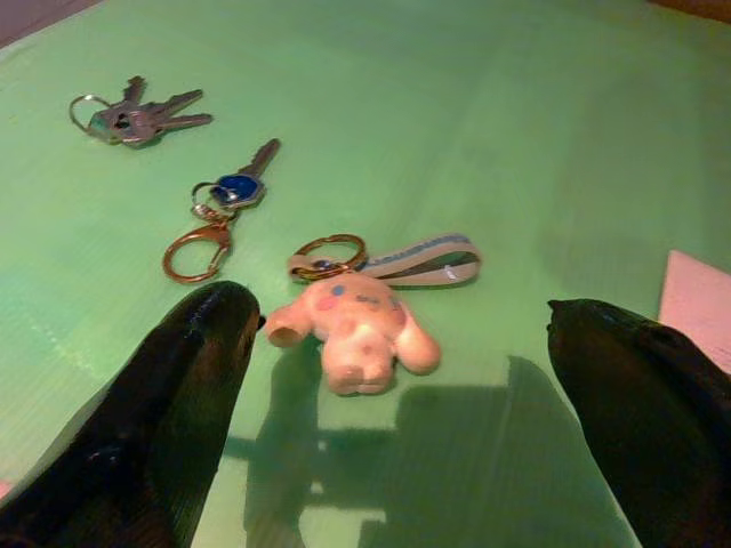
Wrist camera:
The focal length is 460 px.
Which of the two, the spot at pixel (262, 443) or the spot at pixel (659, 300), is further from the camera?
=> the spot at pixel (659, 300)
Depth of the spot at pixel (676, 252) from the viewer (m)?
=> 0.177 m
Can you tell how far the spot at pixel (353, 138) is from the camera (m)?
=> 0.200 m
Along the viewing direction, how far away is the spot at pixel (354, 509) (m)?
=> 0.118 m
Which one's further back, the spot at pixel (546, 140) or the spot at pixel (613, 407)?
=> the spot at pixel (546, 140)
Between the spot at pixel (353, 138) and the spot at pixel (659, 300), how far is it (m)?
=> 0.135 m
